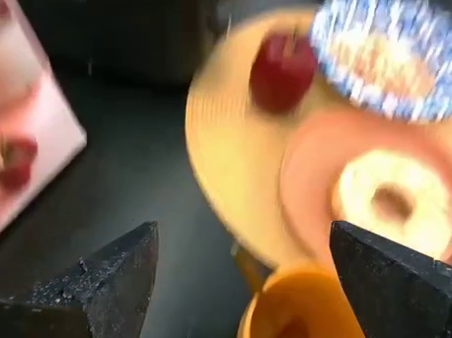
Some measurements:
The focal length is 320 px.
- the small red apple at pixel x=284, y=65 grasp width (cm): 5.6
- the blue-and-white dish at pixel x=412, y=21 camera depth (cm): 38.7
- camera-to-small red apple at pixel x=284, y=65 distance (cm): 27.9
